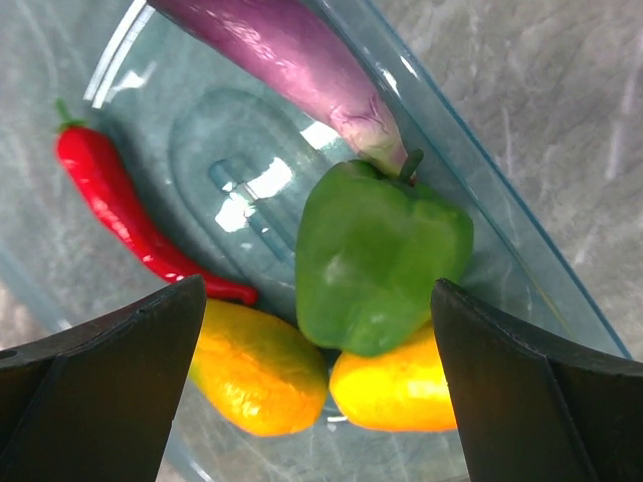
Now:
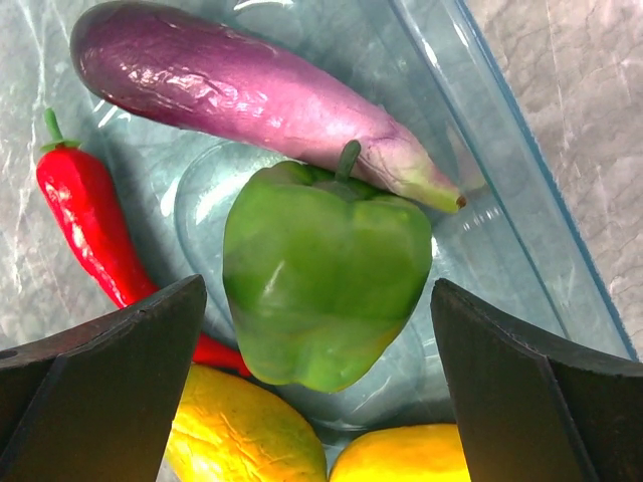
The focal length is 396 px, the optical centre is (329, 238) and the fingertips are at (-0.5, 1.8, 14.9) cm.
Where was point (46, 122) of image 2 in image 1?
[56, 108]
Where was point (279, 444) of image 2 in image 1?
[275, 349]
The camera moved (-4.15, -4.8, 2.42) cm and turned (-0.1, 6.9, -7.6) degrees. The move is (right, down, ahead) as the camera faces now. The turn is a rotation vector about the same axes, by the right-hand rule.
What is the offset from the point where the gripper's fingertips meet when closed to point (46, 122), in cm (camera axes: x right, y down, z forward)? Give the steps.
Same point in image 1: (56, 108)
Lens distortion: small
Corrected for the turn = (56, 108) rotated by (0.1, -6.9, 7.6) degrees = (1, 53)
Disparity in y = 53 - 122 = -69 px
Pixels from centre = 53 - 238 = -185 px
Depth = (focal length · move down - pixels from centre · move ahead) / disparity = (396 · (-4.8) - (-185) · 2.42) / (-69) = (-1900.8 - (-447.7)) / (-69) = -1453.1 / (-69) = 21.1 cm
Right of the camera ≈ -15.3 cm
Down from the camera ≈ -6.3 cm
Offset = (right, down, depth) - fingertips = (-15.3, -6.3, 21.1) - (-0.5, 1.8, 14.9) = (-14.8, -8.1, 6.2) cm
Would closing now pinch that exact spot? no
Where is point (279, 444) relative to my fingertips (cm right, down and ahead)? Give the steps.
Same point in image 1: (275, 349)
Lens distortion: small
Corrected for the turn = (275, 349) rotated by (0.1, -6.9, 7.6) degrees = (211, 340)
Disparity in y = 340 - 444 = -104 px
Pixels from centre = 340 - 238 = 102 px
Depth = (focal length · move down - pixels from centre · move ahead) / disparity = (396 · (-4.8) - 102 · 2.42) / (-104) = (-1900.8 - 246.84) / (-104) = -2147.64 / (-104) = 20.7 cm
Right of the camera = (x - centre x) · depth / focal length = (279 - 329) · 20.7 / 396 = -2.6 cm
Down from the camera = (y - centre y) · depth / focal length = (444 - 238) · 20.7 / 396 = 10.8 cm
Offset = (right, down, depth) - fingertips = (-2.6, 10.8, 20.7) - (-0.5, 1.8, 14.9) = (-2.1, 9.0, 5.8) cm
Would closing now pinch that exact spot? no
